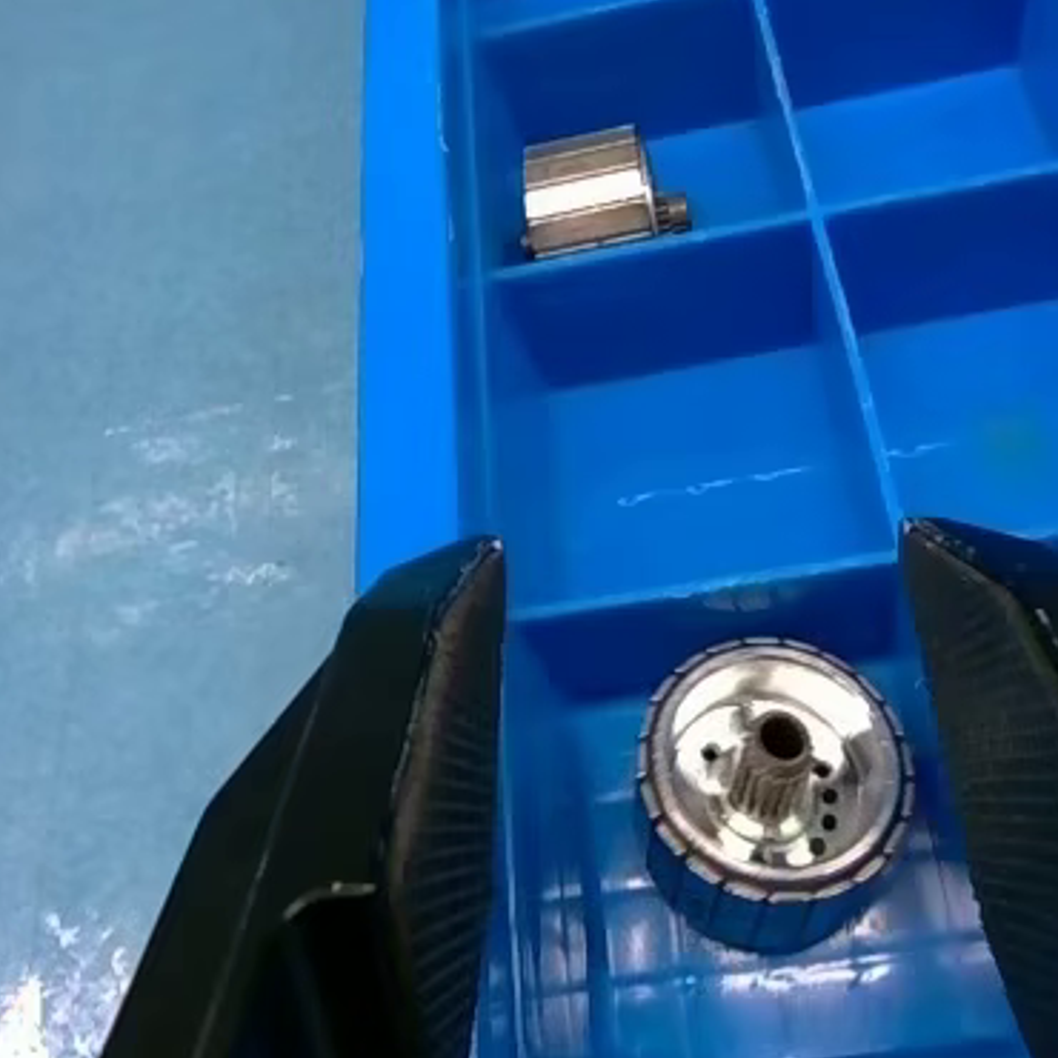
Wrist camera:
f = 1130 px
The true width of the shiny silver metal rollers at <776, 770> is 3 centimeters.
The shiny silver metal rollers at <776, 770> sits 14 centimeters from the camera.
